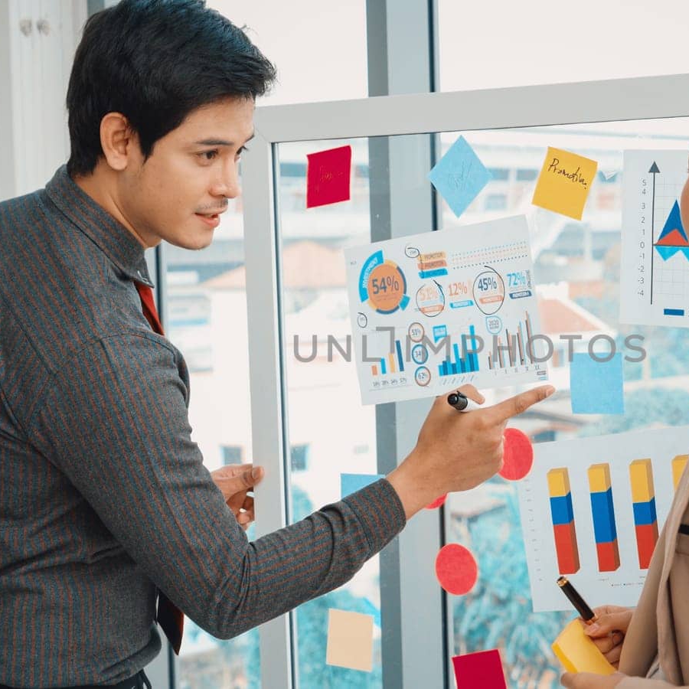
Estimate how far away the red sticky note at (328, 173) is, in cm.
152.9
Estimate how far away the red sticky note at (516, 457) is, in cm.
143.9
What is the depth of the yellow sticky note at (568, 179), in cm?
140.2
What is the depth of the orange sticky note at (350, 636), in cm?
157.7
